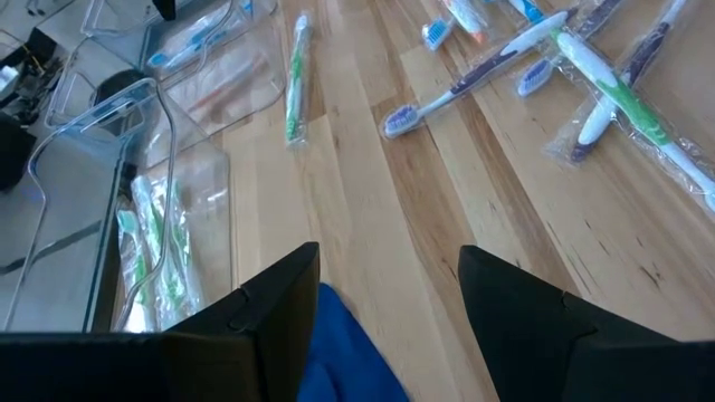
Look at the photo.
> Horizontal and vertical move so the jaws point at the blue cloth seen at (349,375)?
[1] left 2 cm, then up 14 cm
[2] left 2 cm, then down 14 cm
[2] left 2 cm, then down 14 cm
> Compute the x-y correction (gripper frame, no approach) needed to point the gripper at the green toothbrush seen at (589,63).
[1] left 15 cm, then down 6 cm
[2] right 15 cm, then down 6 cm
[3] left 15 cm, then up 6 cm
[4] right 15 cm, then up 6 cm
[4] right 15 cm, then up 6 cm
> What is the remaining forward travel for the fingers to reach the green toothbrush seen at (589,63)?
[1] 38 cm
[2] 83 cm
[3] 179 cm
[4] 18 cm
[4] 18 cm
